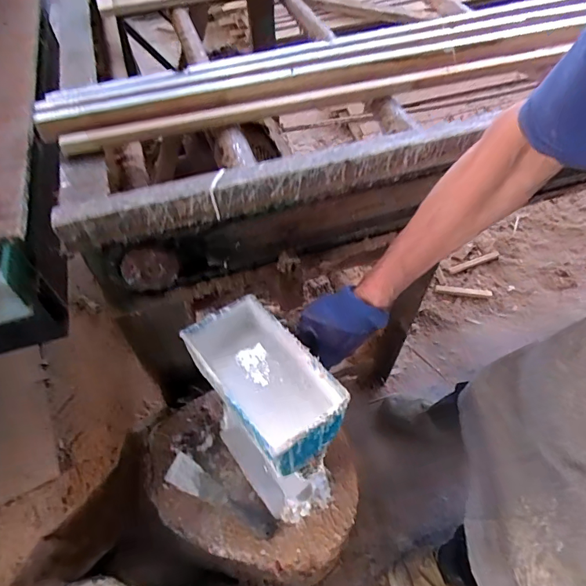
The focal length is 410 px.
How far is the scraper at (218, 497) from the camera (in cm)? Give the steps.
Edges: (170, 465), (274, 532)
Physical span ≈ 18.9 cm
Span in the image = √((274 - 170)² + (532 - 465)²) = 124 px
Depth = focal length × physical span / span in the image = 410 × 18.9 / 124 = 62.5 cm
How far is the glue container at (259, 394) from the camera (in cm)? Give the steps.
Edges: (215, 311), (323, 451)
Physical span ≈ 20.4 cm
Span in the image = √((323 - 215)² + (451 - 311)²) = 177 px
Depth = focal length × physical span / span in the image = 410 × 20.4 / 177 = 47.3 cm
